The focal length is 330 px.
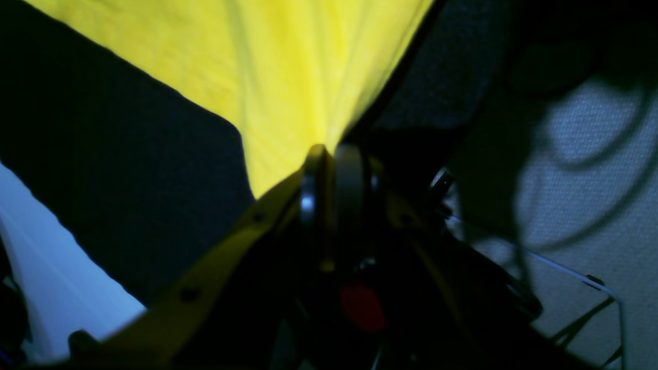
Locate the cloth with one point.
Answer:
[284, 49]

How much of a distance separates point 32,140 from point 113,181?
0.120m

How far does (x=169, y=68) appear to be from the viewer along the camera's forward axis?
189mm

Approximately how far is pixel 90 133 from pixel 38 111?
7.7 cm

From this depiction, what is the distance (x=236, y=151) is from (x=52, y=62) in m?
0.186

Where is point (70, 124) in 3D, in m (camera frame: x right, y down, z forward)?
(-0.207, -0.048, 0.269)

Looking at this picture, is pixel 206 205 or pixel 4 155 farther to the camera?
pixel 4 155

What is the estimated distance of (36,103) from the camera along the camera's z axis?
0.935 feet

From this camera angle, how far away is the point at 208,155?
20.3 centimetres

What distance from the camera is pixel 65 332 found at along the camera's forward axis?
42.6 cm

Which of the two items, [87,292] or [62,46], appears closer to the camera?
[62,46]

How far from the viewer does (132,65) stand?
212 mm

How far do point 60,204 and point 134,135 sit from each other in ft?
0.528

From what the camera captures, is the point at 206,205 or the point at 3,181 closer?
the point at 206,205

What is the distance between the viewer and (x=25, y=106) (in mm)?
298

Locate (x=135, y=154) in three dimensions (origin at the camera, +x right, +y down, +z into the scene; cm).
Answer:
(-13.6, -2.2, 23.7)

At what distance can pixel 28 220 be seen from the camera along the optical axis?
37.1 cm

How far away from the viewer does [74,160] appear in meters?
0.283
